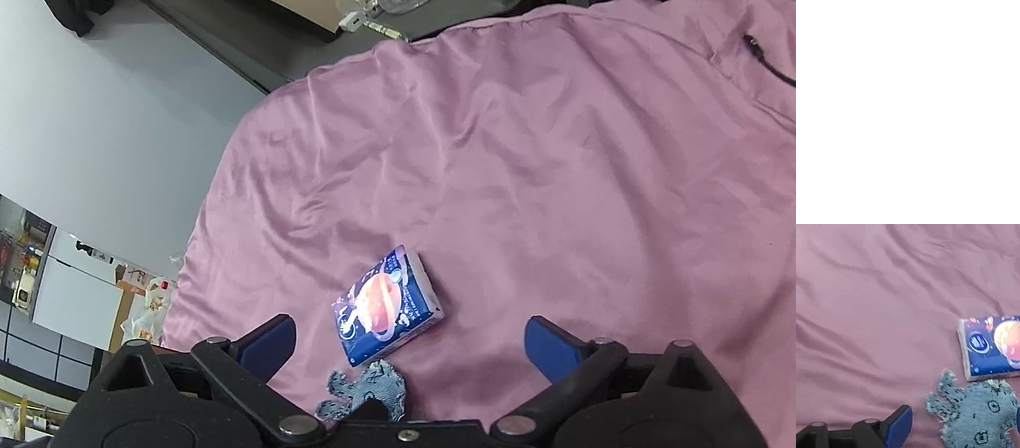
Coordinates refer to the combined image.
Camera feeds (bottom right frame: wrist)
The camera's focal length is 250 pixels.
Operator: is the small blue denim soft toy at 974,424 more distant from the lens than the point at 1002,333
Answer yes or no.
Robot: No
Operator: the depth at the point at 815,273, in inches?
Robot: 10.2 inches
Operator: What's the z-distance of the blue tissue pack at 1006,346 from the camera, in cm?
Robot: 18.1 centimetres
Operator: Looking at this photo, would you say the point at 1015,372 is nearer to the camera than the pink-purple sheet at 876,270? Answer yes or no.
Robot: Yes
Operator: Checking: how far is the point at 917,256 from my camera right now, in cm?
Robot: 26.5 centimetres
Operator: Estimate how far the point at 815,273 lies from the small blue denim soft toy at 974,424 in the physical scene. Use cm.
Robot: 22.7 centimetres
